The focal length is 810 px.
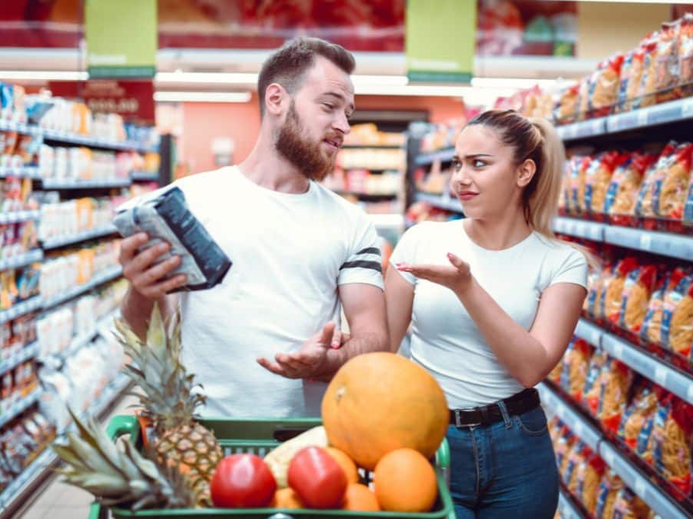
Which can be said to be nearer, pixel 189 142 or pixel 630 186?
pixel 630 186

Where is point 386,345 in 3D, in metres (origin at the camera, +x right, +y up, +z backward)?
(0.09, -0.20, -1.85)

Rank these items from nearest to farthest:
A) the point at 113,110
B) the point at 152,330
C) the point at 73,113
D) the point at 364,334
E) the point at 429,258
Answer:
the point at 152,330 < the point at 364,334 < the point at 429,258 < the point at 73,113 < the point at 113,110

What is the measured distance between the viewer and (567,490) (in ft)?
12.8

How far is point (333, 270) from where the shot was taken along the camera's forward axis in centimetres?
188

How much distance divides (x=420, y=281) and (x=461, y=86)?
37.0 ft

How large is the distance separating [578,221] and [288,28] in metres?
7.37

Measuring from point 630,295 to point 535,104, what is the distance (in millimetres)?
1648

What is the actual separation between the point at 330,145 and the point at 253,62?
29.8 feet

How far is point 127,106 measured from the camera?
9.56 metres

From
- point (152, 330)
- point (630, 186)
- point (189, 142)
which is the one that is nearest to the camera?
point (152, 330)

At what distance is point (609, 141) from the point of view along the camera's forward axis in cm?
421

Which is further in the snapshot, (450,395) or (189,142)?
(189,142)

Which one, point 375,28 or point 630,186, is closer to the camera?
point 630,186

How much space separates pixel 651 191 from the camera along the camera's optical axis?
3092 mm

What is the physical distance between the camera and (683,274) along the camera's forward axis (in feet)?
9.81

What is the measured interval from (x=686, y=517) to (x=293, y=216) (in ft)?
5.60

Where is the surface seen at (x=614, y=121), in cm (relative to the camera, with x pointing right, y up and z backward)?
(109, 56, -326)

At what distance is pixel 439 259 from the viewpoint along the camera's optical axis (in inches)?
84.2

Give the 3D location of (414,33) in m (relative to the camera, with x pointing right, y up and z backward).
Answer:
(0.64, 2.12, -7.62)

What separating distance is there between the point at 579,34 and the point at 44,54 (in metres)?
7.32

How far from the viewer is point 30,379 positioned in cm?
502

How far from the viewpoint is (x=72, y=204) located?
5.94 meters
